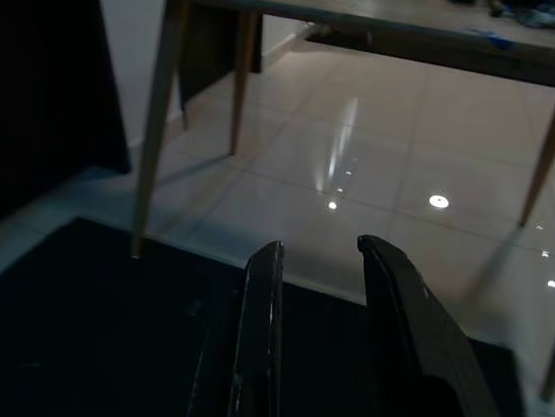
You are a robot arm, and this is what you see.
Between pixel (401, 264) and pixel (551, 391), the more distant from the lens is pixel (551, 391).
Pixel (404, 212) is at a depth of 134.7cm.
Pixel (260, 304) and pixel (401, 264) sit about 3.3cm from each other.
